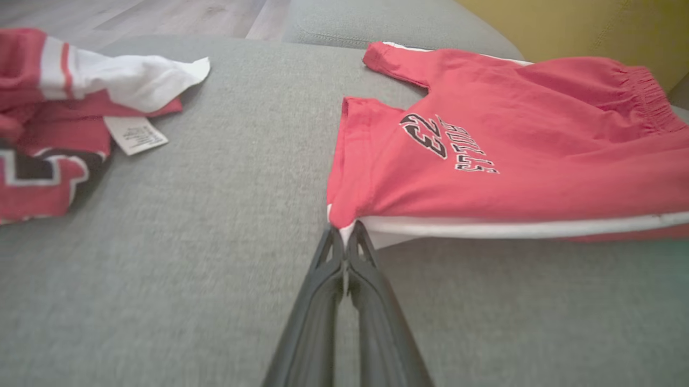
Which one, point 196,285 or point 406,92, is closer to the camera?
point 196,285

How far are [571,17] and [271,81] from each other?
0.678m

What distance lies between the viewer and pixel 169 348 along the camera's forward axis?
0.106 meters

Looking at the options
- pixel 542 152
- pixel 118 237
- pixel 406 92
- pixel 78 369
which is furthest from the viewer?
pixel 406 92

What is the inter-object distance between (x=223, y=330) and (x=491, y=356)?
0.122 meters

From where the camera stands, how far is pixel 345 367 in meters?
0.110

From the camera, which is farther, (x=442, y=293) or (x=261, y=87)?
(x=261, y=87)

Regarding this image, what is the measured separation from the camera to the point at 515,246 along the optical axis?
0.154 meters

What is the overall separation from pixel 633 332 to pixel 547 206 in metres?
0.095

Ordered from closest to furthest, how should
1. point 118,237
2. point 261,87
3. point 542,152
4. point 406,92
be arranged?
1. point 118,237
2. point 542,152
3. point 261,87
4. point 406,92

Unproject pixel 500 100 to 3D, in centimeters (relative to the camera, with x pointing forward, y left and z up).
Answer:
(21.6, -13.0, 8.8)

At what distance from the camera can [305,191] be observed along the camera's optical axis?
160mm

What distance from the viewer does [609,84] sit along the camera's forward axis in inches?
9.12

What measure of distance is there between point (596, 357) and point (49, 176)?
0.281 meters

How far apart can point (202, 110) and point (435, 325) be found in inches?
8.41

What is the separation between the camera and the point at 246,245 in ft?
0.444

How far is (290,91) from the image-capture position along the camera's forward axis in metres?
0.232

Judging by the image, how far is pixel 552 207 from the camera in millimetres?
120

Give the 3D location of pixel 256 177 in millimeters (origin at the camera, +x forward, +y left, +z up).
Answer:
(163, 54, 17)

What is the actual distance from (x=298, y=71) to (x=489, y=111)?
0.593 feet

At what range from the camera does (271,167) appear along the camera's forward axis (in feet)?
0.553

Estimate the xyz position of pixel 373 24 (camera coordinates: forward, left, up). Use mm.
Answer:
(519, -59, 361)

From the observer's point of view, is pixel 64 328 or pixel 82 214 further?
pixel 82 214
